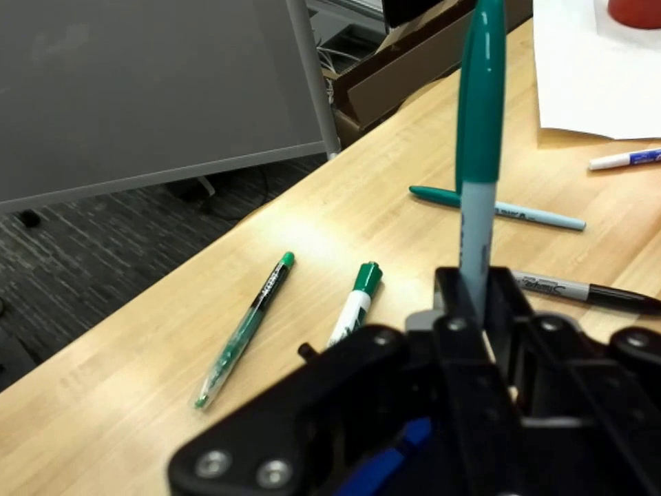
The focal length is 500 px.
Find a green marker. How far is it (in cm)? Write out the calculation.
Location: (242, 335)
Endpoints: (198, 408), (291, 252)
Size in the image = √((291 - 198)² + (408 - 252)²) = 182 px
Physical size ≈ 13.1 cm
Depth = focal length · physical size / size in the image = 500 · 13.1 / 182 = 36.0 cm
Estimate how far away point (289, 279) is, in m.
0.40
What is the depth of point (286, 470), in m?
0.08
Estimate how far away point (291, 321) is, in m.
0.38
